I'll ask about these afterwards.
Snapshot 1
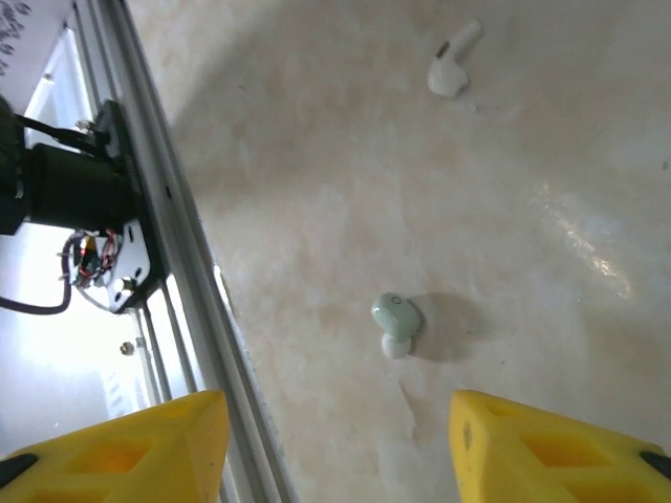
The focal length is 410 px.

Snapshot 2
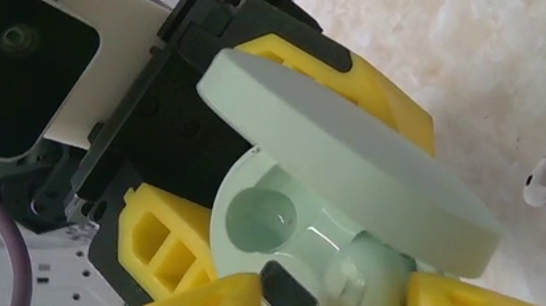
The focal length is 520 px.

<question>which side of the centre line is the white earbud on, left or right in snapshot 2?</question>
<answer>right</answer>
